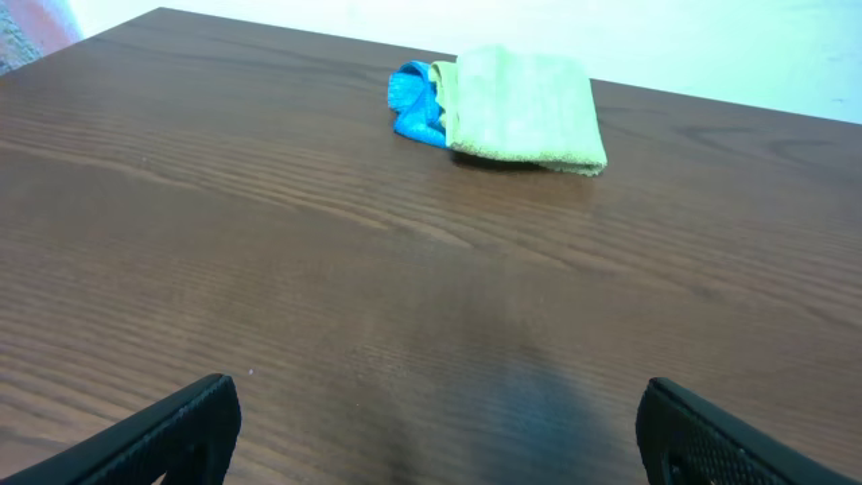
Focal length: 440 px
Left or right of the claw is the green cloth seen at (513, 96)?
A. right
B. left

A.

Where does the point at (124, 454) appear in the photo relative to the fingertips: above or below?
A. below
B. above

A.

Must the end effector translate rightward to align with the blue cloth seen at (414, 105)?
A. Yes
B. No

B.

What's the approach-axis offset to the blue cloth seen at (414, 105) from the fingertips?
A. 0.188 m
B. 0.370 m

B.

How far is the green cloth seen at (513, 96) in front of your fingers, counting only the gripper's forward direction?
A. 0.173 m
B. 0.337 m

B.

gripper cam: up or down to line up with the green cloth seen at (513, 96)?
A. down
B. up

B.

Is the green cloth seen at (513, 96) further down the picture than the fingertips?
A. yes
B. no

B.

